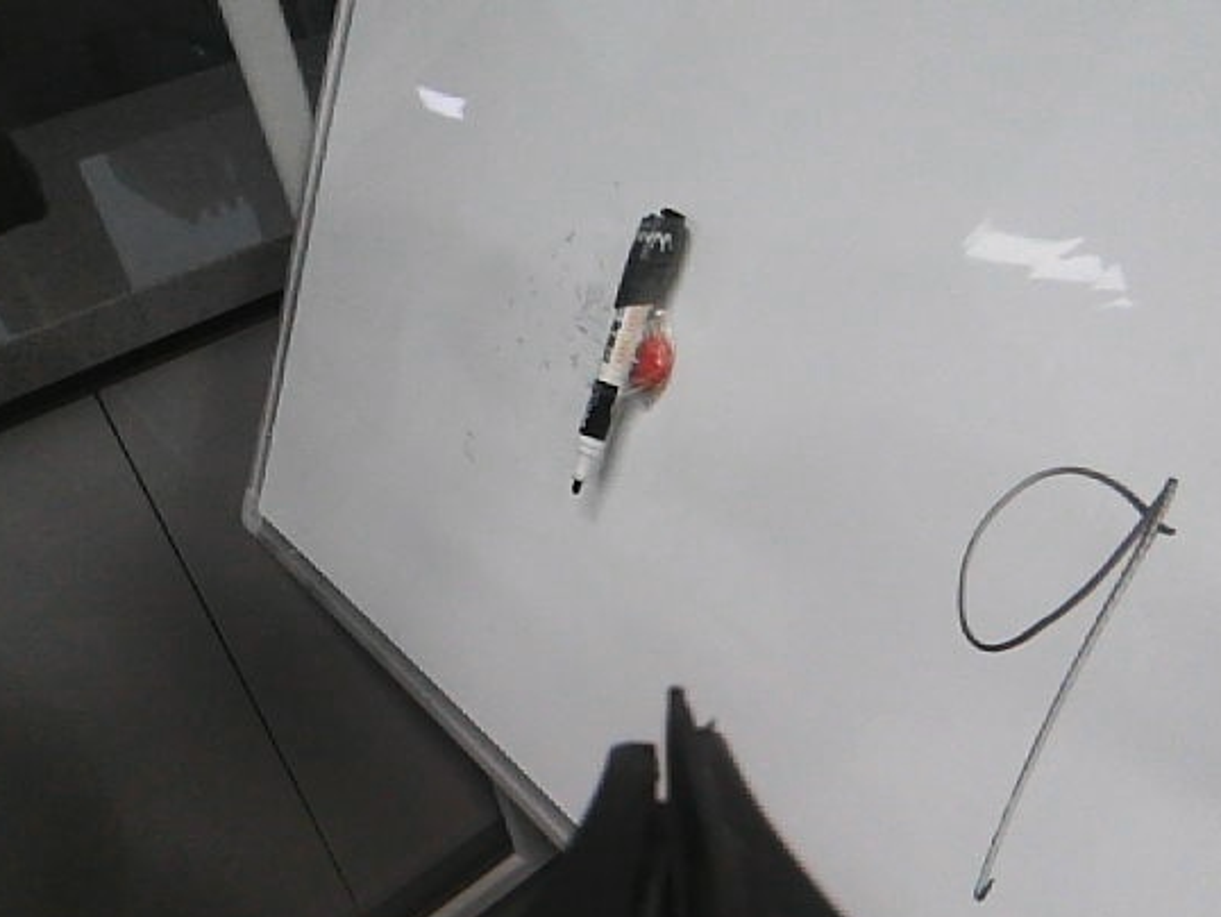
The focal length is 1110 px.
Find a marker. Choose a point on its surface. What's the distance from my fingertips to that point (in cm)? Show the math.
Where the fingertips would meet: at (681, 825), depth ≈ 11.7 cm
Marker: at (657, 250), depth ≈ 52.0 cm
Ahead = object depth − fingertip depth = 52.0 − 11.7 = 40.3 cm
Right of the fingertips ≈ -0.1 cm
Down from the fingertips ≈ -15.6 cm
Distance = √(ahead² + right² + down²) = √(40.3² + (-0.1)² + (-15.6)²) = 43.2 cm
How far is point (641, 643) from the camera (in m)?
0.554
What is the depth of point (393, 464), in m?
0.728
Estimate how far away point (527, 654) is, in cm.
62.4
